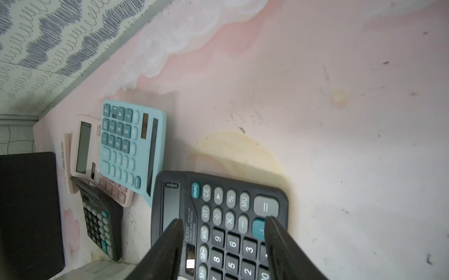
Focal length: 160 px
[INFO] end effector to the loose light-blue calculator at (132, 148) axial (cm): 12.8
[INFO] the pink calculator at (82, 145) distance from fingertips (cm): 32.9
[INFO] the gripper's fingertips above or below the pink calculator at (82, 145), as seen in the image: below
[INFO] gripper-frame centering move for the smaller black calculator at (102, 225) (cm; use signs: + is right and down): [-22.4, 17.9]
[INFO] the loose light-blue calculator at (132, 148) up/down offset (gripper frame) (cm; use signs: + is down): 2.4
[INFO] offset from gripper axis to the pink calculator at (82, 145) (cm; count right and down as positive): [-26.3, 5.7]
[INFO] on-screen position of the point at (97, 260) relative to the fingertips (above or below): below
